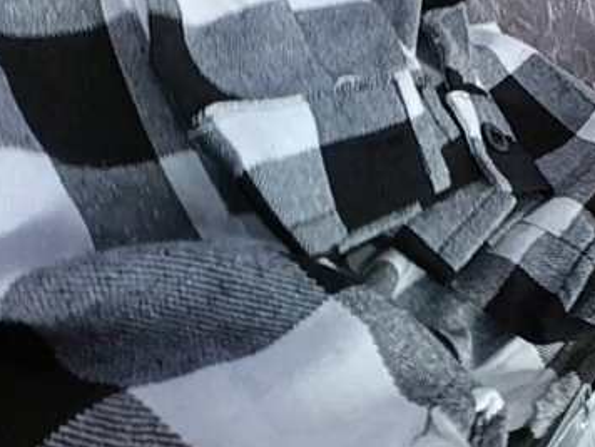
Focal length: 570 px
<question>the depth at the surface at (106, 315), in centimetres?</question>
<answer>About 9.8 centimetres</answer>
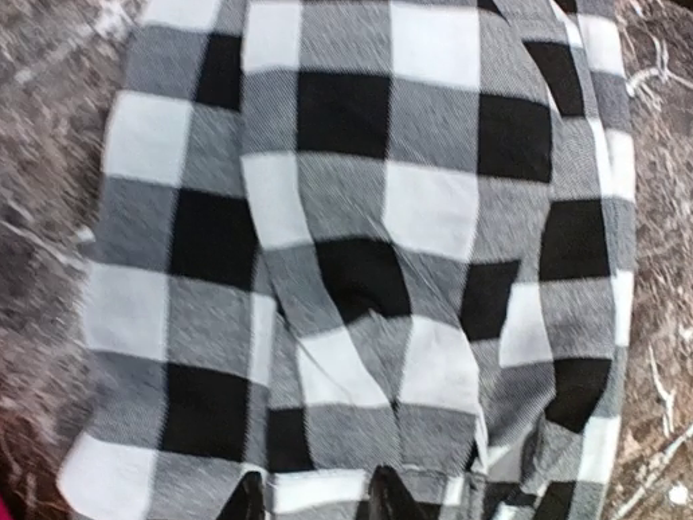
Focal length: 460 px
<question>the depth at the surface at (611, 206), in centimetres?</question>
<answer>About 21.2 centimetres</answer>
